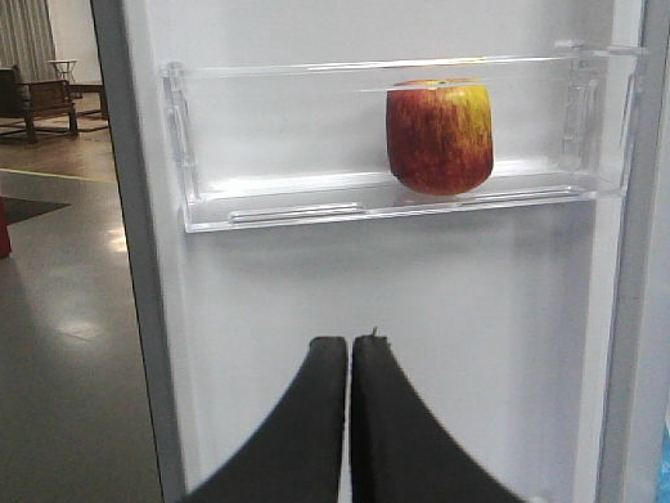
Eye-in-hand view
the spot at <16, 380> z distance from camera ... 2251 mm
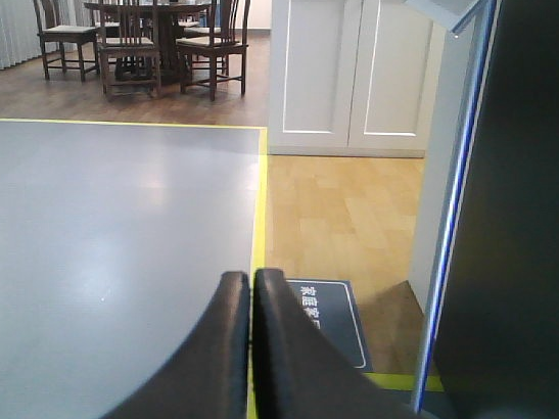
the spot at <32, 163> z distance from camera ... 2779 mm
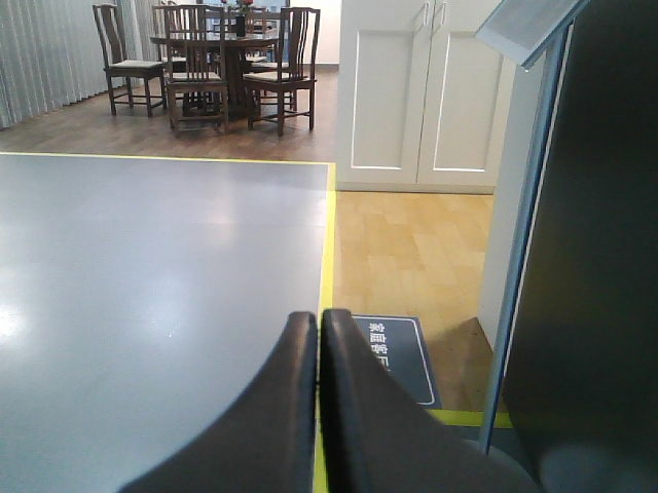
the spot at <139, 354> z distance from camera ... 1579 mm
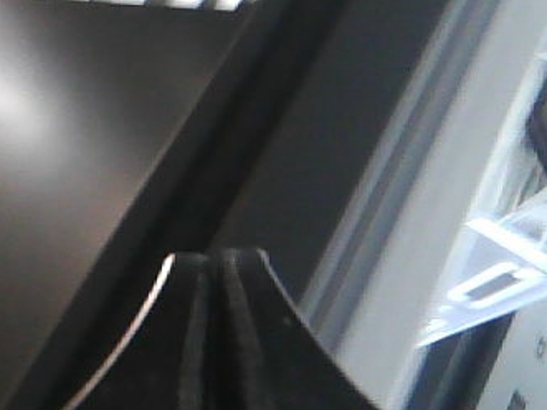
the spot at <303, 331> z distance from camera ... 94 mm
